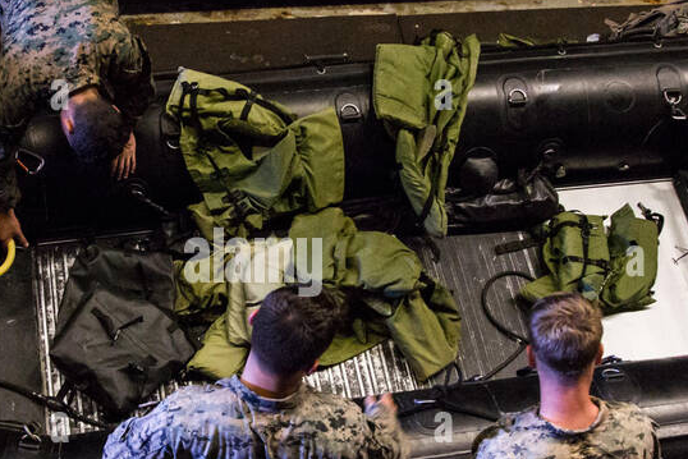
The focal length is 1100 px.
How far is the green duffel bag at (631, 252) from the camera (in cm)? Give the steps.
Edges: (638, 205), (625, 312)
Real span ≈ 35.3 cm
Span in the image = √((638 − 625)² + (312 − 205)²) = 108 px
Depth = focal length × real span ÷ span in the image = 1100 × 35.3 ÷ 108 = 359.5 cm
